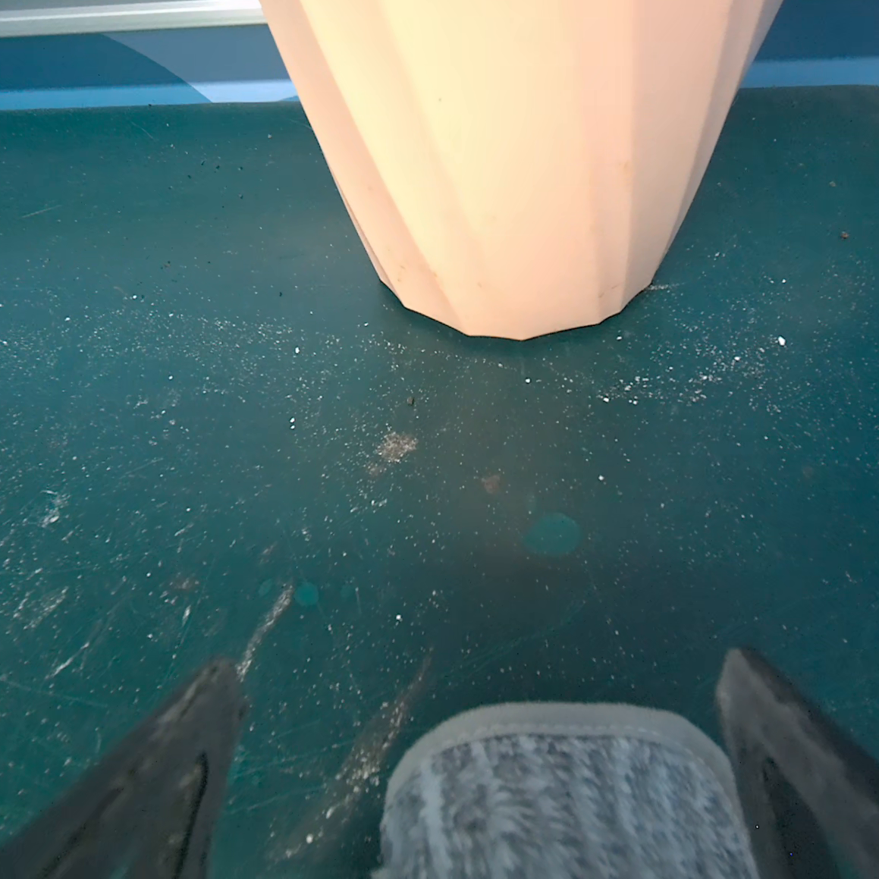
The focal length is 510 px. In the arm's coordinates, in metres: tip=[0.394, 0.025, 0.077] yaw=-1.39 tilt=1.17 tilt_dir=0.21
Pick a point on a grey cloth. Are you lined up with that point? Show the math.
Grey cloth: at (562, 797)
Going straight down, the gripper lands at: (491, 730)
Gap right in the picture: about 0.015 m
Gap up in the picture: about -0.012 m
Picture right, in the arm's axes = (cos(yaw), sin(yaw)) = (cos(-1.39), sin(-1.39)) = (0.180, -0.984)
Picture up, in the arm's axes = (-sin(yaw), cos(yaw)) = (0.984, 0.180)
Move = gap right * picture right + gap up * picture up = 0.015 * (0.180, -0.984) + (-0.012) * (0.984, 0.180) = (-0.009, -0.017) m
Goal = tip + move = (0.394, 0.025) + (-0.009, -0.017) = (0.385, 0.008) m
Length of the move = sqrt((-0.009)^2 + (-0.017)^2) = 0.019 m
Lined up (within 0.02 m)? 0.019 < 0.02, so yes
